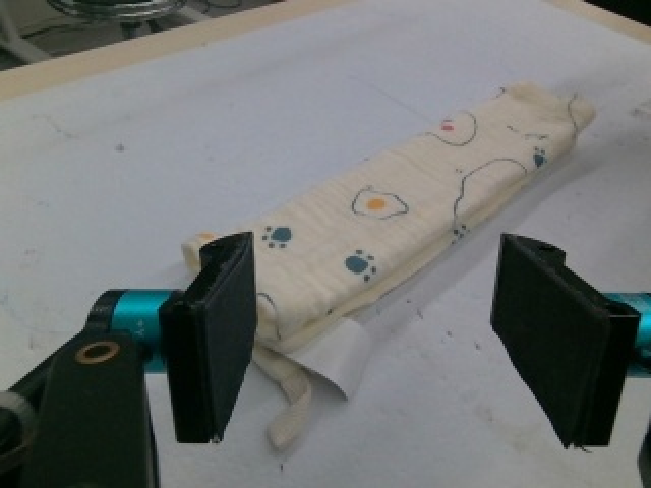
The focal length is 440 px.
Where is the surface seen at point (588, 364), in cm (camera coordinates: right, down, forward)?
(4.3, 2.0, 7.1)

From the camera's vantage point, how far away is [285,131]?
0.31 m

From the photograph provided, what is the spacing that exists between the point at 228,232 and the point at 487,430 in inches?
6.27

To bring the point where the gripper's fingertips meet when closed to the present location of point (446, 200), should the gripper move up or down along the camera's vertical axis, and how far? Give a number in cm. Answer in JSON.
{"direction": "up", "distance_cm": 3.1}

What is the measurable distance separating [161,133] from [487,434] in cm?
26.3

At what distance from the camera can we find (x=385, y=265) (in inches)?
8.14

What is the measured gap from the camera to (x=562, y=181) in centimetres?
30.0

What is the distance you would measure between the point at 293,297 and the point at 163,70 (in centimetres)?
26.6

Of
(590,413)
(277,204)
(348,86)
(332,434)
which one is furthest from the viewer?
(348,86)

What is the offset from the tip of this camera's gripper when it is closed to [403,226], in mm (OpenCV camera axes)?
(28, -16, 108)

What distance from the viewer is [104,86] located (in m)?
0.33

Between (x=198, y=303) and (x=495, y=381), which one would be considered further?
(x=495, y=381)

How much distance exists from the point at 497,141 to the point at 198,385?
27.3cm

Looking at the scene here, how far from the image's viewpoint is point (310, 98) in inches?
13.46

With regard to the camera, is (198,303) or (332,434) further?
(332,434)

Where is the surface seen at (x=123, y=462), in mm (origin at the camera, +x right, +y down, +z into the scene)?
(-22, 24, 49)

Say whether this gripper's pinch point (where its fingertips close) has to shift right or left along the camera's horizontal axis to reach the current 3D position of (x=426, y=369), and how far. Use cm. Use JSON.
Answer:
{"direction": "right", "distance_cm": 3.4}

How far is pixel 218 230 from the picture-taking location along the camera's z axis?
0.24 meters

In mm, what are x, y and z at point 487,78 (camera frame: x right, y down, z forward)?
(144, -148, 389)

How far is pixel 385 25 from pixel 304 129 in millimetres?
206

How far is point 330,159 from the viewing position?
0.964 feet

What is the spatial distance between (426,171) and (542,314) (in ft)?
0.62

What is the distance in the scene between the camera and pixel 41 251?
0.23 m

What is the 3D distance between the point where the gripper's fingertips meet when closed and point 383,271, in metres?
0.09

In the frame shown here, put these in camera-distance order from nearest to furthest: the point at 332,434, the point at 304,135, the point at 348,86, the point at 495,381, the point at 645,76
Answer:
the point at 332,434
the point at 495,381
the point at 304,135
the point at 348,86
the point at 645,76

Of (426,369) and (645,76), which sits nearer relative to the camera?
(426,369)

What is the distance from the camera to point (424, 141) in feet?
0.92
